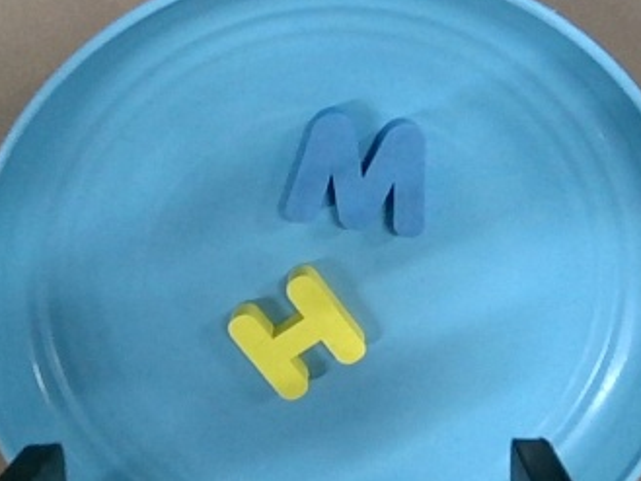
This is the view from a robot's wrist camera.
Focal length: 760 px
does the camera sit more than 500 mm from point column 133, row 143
No
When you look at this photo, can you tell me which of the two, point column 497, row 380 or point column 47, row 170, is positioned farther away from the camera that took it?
Point column 497, row 380, I'd say.
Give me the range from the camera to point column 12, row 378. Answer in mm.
Estimated at 212 mm.
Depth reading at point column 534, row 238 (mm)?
Roughly 218 mm from the viewpoint.
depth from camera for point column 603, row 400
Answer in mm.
Roughly 230 mm from the viewpoint.
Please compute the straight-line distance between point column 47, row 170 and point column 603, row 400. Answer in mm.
They're about 173 mm apart.
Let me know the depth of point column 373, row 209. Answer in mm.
207 mm from the camera.
